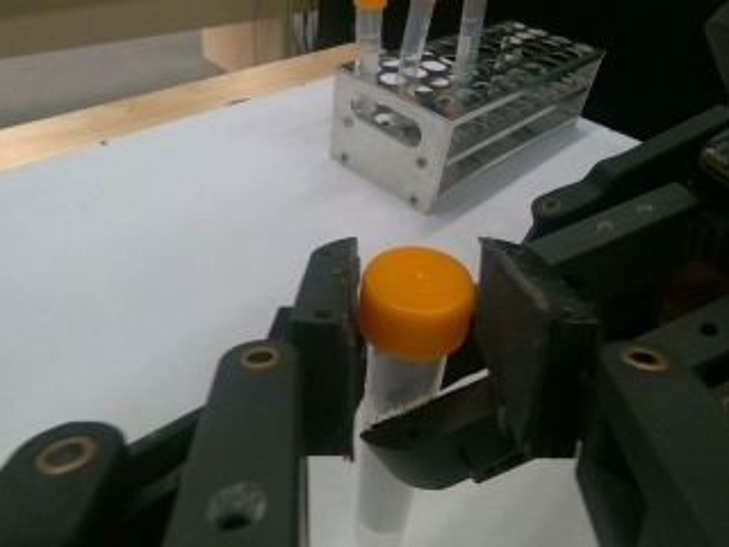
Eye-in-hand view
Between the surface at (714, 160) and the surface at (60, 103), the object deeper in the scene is the surface at (60, 103).
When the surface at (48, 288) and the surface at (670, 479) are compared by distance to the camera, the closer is the surface at (670, 479).
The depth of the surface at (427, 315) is 88 mm.
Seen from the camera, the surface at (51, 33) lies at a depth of 1270 mm.
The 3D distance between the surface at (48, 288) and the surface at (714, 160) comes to 297 mm.
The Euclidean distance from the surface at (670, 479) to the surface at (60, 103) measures 2172 mm.
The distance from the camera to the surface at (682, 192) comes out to 116 mm.
